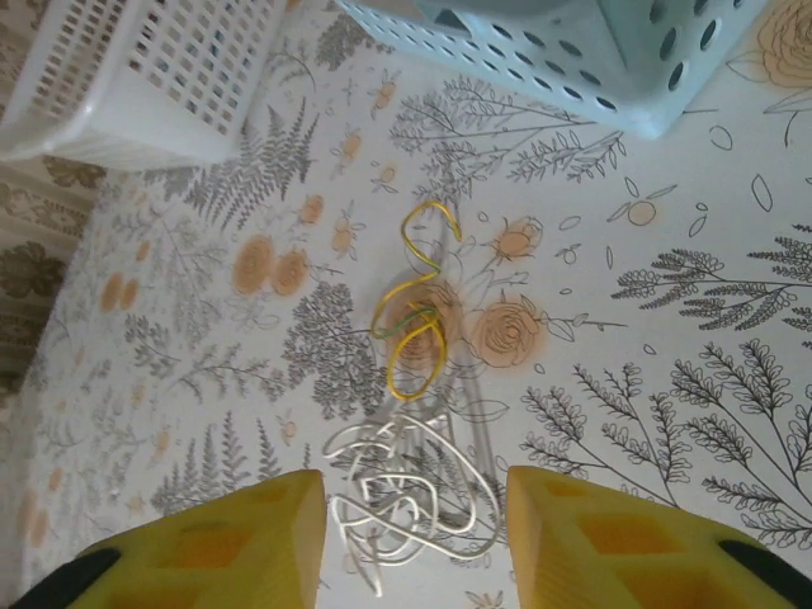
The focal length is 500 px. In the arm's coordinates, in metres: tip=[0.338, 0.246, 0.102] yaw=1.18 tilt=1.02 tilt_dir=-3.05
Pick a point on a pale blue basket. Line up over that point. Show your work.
Pale blue basket: pixel (624, 64)
Where the gripper would land: (582, 501)
Error right in the image ≈ 0.049 m
Error up in the image ≈ 0.111 m
Image right, in the arm's axes = (cos(yaw), sin(yaw)) = (cos(1.18), sin(1.18)) = (0.381, 0.925)
Image up, in the arm's axes = (-sin(yaw), cos(yaw)) = (-0.925, 0.381)
Move = error right · image right + error up · image up = 0.049 · (0.381, 0.925) + 0.111 · (-0.925, 0.381) = (-0.084, 0.088) m
Target = tip + move = (0.338, 0.246) + (-0.084, 0.088) = (0.254, 0.334) m
Length of the move = √((-0.084)² + 0.088²) = 0.122 m
Lined up before moving (within 0.02 m)? 0.122 ≥ 0.02, so no
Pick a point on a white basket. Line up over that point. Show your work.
White basket: pixel (133, 85)
Where the gripper would land: (582, 501)
Error right in the image ≈ -0.190 m
Error up in the image ≈ 0.229 m
Image right, in the arm's axes = (cos(yaw), sin(yaw)) = (cos(1.18), sin(1.18)) = (0.381, 0.925)
Image up, in the arm's axes = (-sin(yaw), cos(yaw)) = (-0.925, 0.381)
Move = error right · image right + error up · image up = -0.190 · (0.381, 0.925) + 0.229 · (-0.925, 0.381) = (-0.284, -0.089) m
Target = tip + move = (0.338, 0.246) + (-0.284, -0.089) = (0.054, 0.157) m
Length of the move = √((-0.284)² + (-0.089)²) = 0.298 m
Lined up before moving (within 0.02 m)? 0.298 ≥ 0.02, so no
